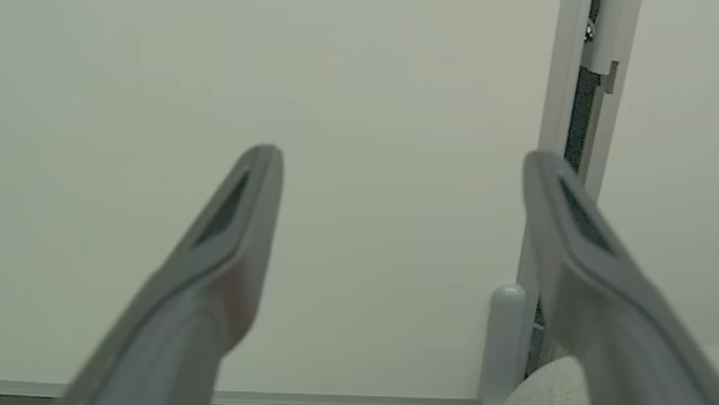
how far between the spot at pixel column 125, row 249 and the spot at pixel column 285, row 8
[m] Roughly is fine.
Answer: 0.31 m.
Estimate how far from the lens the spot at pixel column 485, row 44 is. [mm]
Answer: 564 mm.
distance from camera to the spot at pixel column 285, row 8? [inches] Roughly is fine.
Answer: 22 in.
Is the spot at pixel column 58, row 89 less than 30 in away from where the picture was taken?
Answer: Yes.
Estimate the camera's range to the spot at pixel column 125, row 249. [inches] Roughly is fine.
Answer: 26 in.
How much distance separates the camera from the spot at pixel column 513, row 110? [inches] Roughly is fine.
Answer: 23 in.
